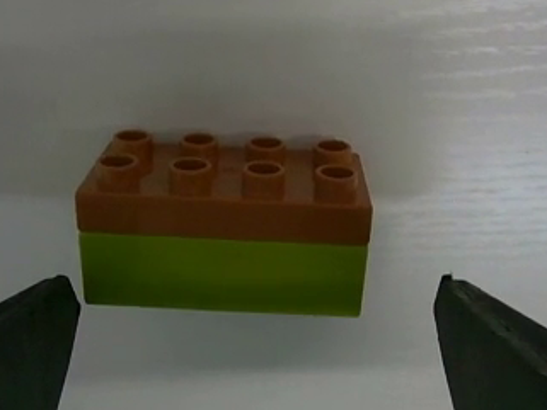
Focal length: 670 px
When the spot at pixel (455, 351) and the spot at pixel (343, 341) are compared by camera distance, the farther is the spot at pixel (343, 341).
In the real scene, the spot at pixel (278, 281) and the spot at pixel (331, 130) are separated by 42 mm, point to point.
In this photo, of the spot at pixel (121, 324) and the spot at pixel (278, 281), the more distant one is the spot at pixel (121, 324).
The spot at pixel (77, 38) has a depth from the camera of 159 mm.
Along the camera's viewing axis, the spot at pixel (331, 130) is 168 mm out.
